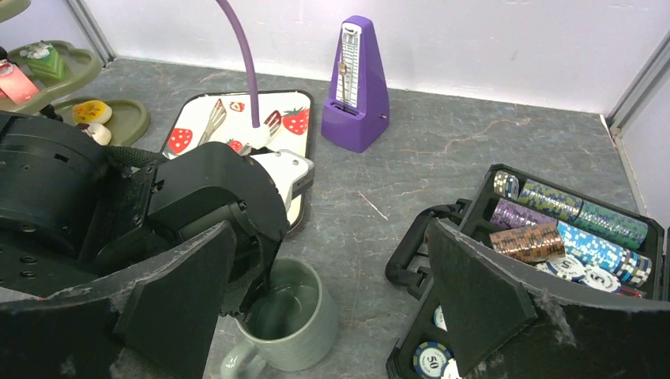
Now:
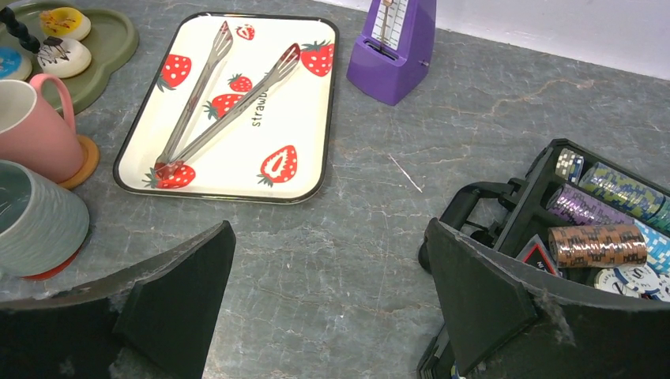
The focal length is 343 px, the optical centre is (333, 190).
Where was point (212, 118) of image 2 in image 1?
hidden
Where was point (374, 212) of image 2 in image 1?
[347, 239]
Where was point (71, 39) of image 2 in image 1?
[96, 123]
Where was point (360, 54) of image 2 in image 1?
[329, 114]
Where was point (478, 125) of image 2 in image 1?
[433, 161]
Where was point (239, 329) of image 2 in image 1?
[232, 346]
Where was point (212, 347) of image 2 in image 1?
[209, 360]
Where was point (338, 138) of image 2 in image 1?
[315, 182]
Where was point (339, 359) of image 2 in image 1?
[319, 365]
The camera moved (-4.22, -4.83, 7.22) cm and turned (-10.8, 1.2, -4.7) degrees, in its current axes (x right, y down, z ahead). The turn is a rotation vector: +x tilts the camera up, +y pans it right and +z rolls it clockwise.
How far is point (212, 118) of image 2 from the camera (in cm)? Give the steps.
Match in image 1: hidden, so can't triangulate
Depth: about 48.0 cm
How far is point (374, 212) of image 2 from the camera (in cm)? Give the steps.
Match in image 1: (347, 239)
Lens distortion: small
Without the rotation = (347, 239) rotated by (10.8, -1.2, 4.7) degrees = (338, 175)
Disparity in y = 175 - 212 = -37 px
Pixels from centre = 175 - 190 = -15 px
Depth = (focal length * move down - pixels from centre * move ahead) / disparity = (343 * (-4.83) - (-15) * 7.22) / (-37) = (-1656.69 - (-108.3)) / (-37) = -1548.39 / (-37) = 41.8 cm
